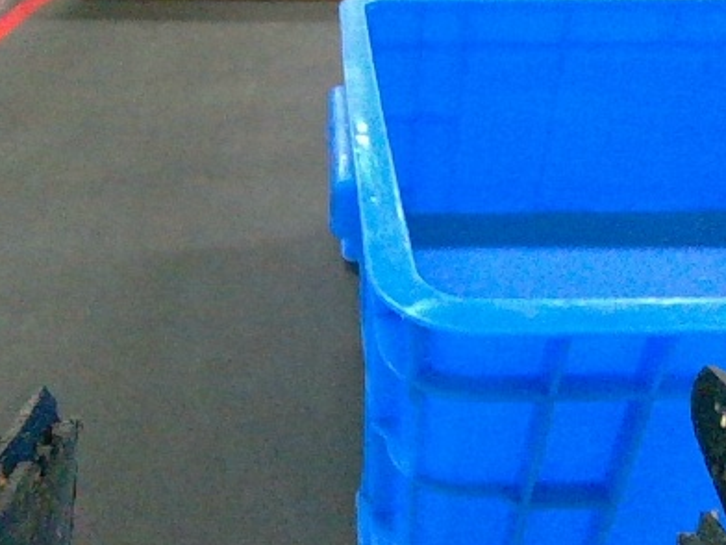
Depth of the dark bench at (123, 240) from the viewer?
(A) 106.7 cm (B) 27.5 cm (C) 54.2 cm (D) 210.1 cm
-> (C) 54.2 cm
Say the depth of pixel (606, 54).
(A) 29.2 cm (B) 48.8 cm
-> (B) 48.8 cm
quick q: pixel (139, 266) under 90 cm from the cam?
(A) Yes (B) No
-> (A) Yes
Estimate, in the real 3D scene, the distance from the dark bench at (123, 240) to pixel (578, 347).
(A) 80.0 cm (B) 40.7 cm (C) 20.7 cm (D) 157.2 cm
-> (B) 40.7 cm
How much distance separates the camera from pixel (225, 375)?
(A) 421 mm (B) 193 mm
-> (A) 421 mm
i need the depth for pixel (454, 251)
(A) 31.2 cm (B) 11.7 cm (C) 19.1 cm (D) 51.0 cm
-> (D) 51.0 cm
